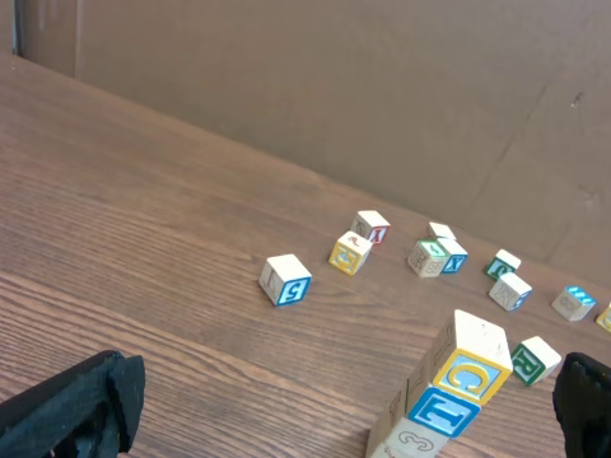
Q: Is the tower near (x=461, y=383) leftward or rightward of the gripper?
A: Right.
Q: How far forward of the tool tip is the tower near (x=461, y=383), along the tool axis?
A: 8.1 centimeters.
